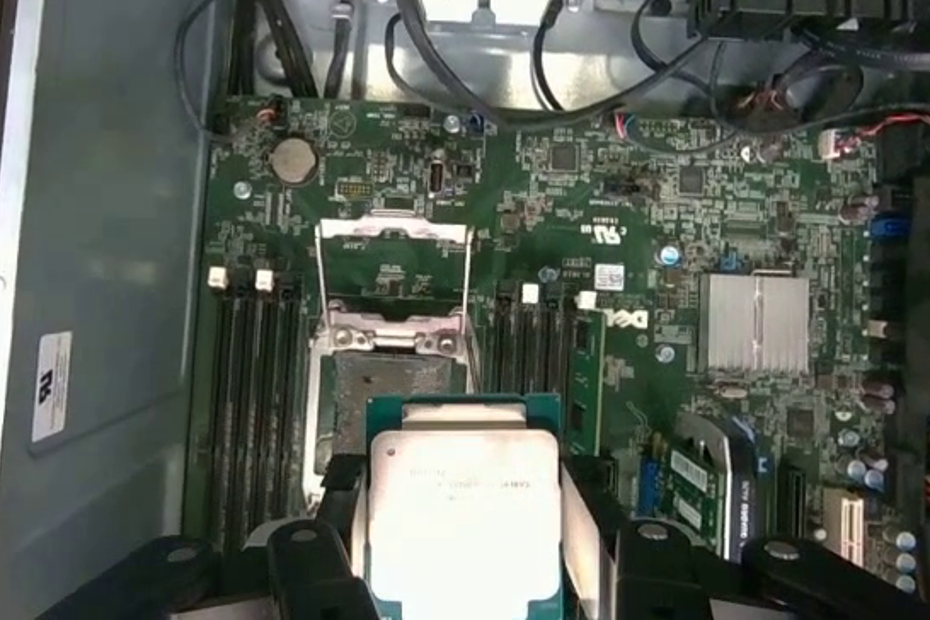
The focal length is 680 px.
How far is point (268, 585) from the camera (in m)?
0.100
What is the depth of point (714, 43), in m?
0.308
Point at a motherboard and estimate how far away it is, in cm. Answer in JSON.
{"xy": [404, 249], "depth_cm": 30.7}
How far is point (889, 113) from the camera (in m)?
0.302
